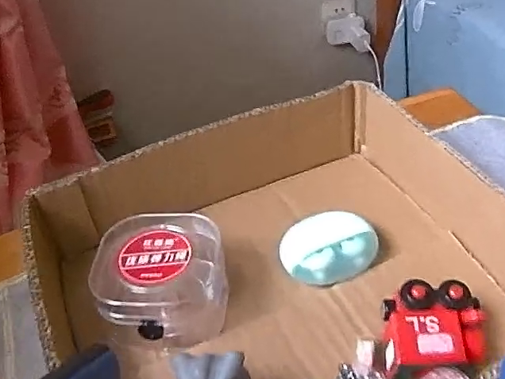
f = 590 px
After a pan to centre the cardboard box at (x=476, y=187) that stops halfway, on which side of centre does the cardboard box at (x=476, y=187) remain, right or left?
Right.
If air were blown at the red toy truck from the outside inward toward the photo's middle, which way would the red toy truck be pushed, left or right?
Left.
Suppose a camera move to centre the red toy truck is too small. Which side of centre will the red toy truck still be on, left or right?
Right.
